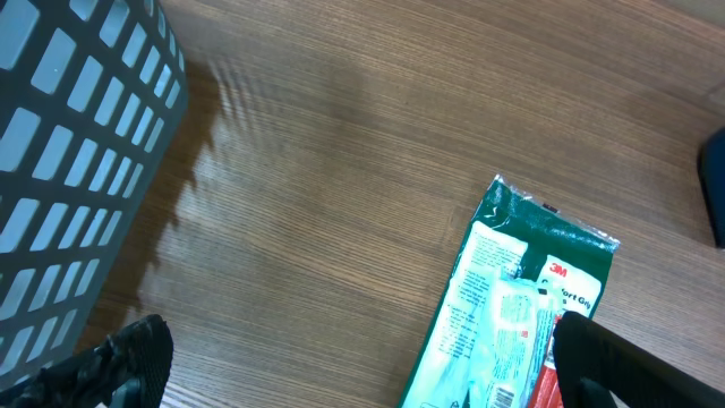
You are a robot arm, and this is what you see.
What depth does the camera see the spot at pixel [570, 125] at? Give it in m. The camera is 0.357 meters from the spot at pixel [570, 125].
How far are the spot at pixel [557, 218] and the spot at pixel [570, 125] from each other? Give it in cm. The distance is about 9.5 centimeters.
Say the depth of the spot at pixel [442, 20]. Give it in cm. Depth: 35.8 centimeters.
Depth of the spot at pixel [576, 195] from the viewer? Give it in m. That's 0.348 meters.
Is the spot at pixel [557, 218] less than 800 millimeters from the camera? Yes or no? yes
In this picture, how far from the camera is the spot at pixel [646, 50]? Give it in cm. Looks like 37.6 centimeters.
